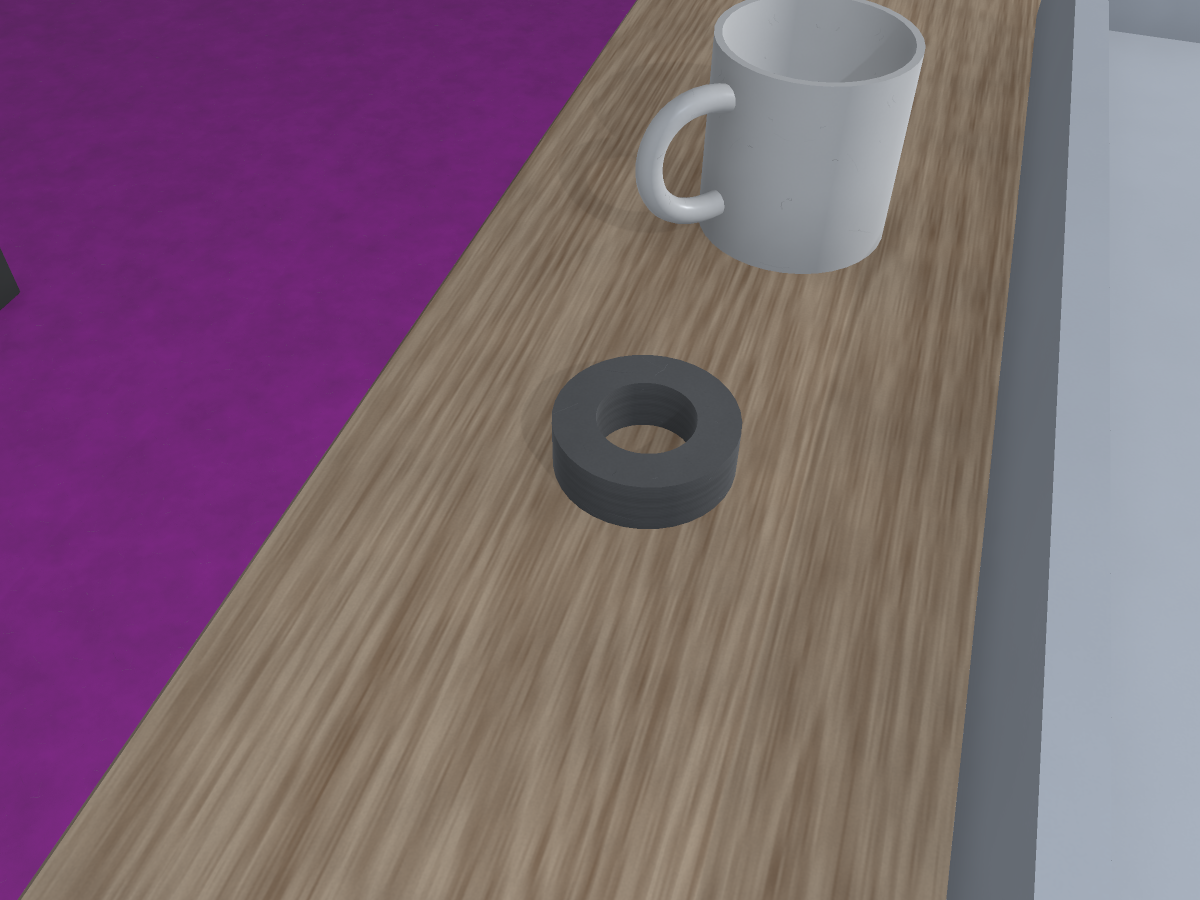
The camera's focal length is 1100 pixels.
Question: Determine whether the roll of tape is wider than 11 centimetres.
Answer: No.

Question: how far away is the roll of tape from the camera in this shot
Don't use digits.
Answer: Thirty-three centimetres.

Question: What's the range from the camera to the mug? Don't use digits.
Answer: Thirty-nine centimetres.

